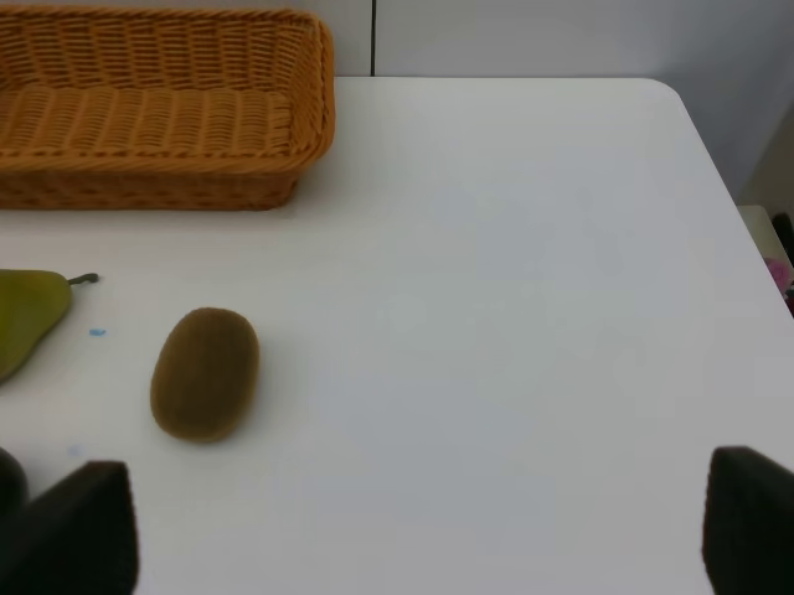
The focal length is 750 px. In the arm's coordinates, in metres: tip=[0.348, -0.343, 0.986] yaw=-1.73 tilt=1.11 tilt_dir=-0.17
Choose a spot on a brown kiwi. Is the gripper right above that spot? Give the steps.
Brown kiwi: pixel (207, 365)
Spot straight below the gripper: below the picture
Gap right in the picture ≈ -0.102 m
Gap up in the picture ≈ 0.191 m
Picture right, in the arm's axes = (cos(yaw), sin(yaw)) = (cos(-1.73), sin(-1.73)) = (-0.159, -0.987)
Picture up, in the arm's axes = (-sin(yaw), cos(yaw)) = (0.987, -0.159)
Move = gap right × picture right + gap up × picture up = -0.102 × (-0.159, -0.987) + 0.191 × (0.987, -0.159) = (0.205, 0.070) m
New position = tip + move = (0.348, -0.343) + (0.205, 0.070) = (0.553, -0.273) m
Length of the move = √(0.205² + 0.070²) = 0.217 m
Lined up (within 0.02 m)? 0.217 ≥ 0.02, so no
